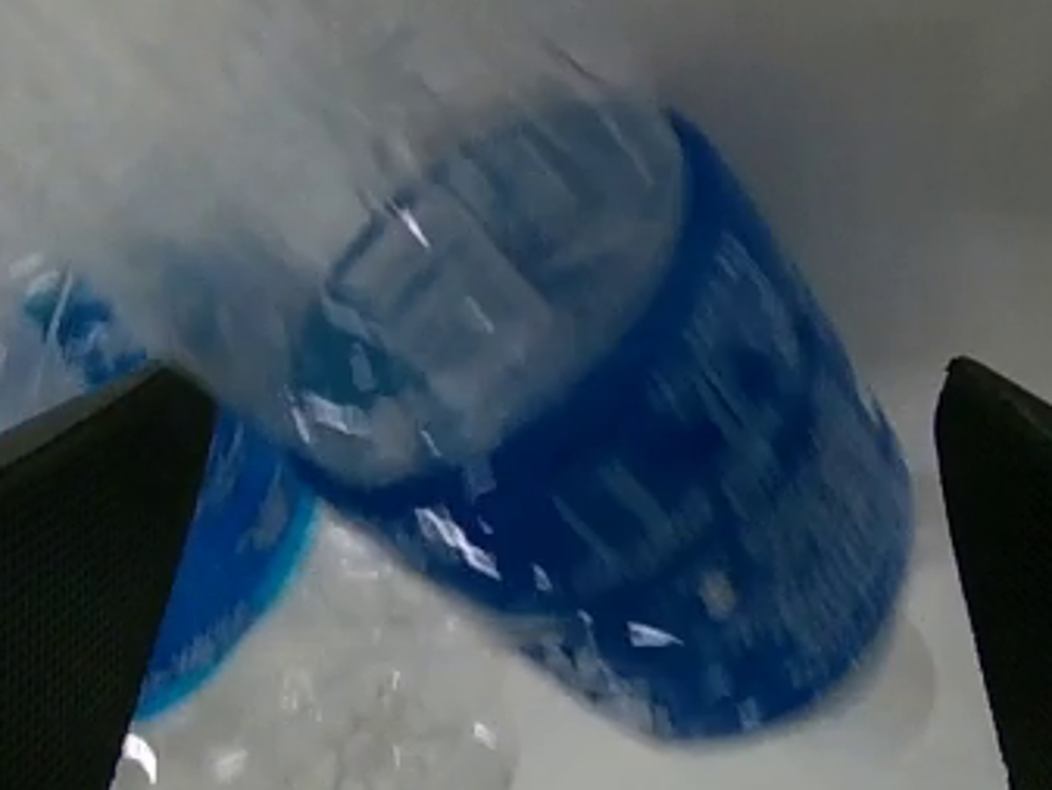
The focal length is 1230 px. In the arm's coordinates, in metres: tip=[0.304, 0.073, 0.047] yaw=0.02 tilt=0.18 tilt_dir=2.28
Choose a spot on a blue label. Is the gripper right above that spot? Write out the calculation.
Blue label: at (688, 535)
Going straight down, the gripper lands at: (570, 376)
Gap right in the picture: about 0.017 m
Gap up in the picture: about -0.007 m
Picture right, in the arm's axes = (cos(yaw), sin(yaw)) = (cos(0.02), sin(0.02)) = (1.000, 0.020)
Picture up, in the arm's axes = (-sin(yaw), cos(yaw)) = (-0.020, 1.000)
Move = gap right * picture right + gap up * picture up = 0.017 * (1.000, 0.020) + (-0.007) * (-0.020, 1.000) = (0.017, -0.007) m
Goal = tip + move = (0.304, 0.073) + (0.017, -0.007) = (0.321, 0.066) m
Distance to move = sqrt(0.017^2 + (-0.007)^2) = 0.018 m
Lined up (within 0.02 m)? 0.018 < 0.02, so yes
